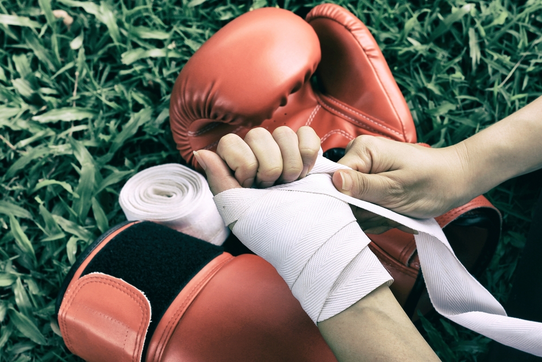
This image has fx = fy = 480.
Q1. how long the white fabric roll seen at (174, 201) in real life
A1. About 9.7 centimetres.

